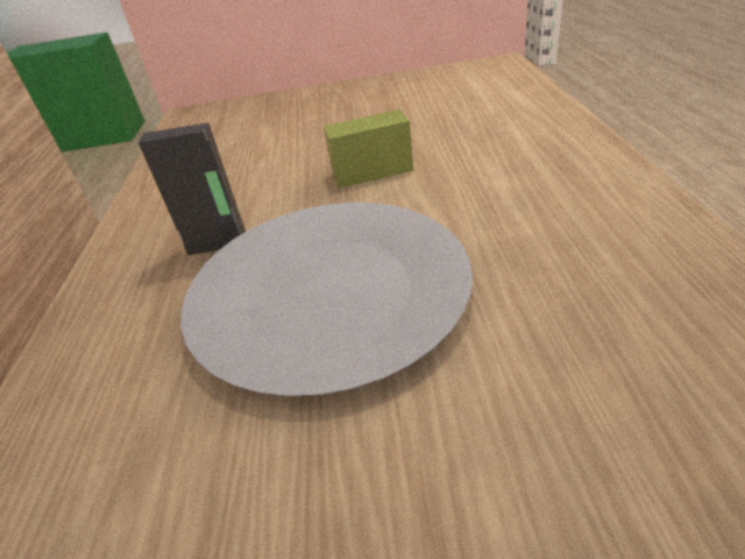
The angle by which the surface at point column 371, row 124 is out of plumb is 88 deg.
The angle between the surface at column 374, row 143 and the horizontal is 90 deg.
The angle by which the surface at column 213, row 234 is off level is 90 deg.
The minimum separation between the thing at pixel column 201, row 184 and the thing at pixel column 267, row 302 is 0.004 m.
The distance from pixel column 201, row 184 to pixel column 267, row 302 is 0.135 m.
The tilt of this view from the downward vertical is 51 deg.
